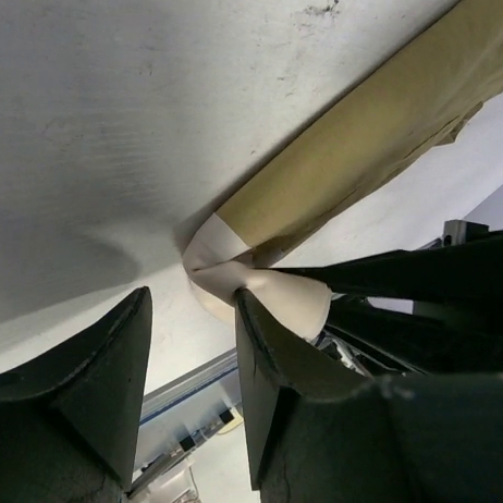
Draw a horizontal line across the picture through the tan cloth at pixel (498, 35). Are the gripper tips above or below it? The gripper tips appear below the tan cloth at pixel (498, 35) in the picture.
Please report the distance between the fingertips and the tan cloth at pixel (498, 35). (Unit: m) Close to 0.13 m.
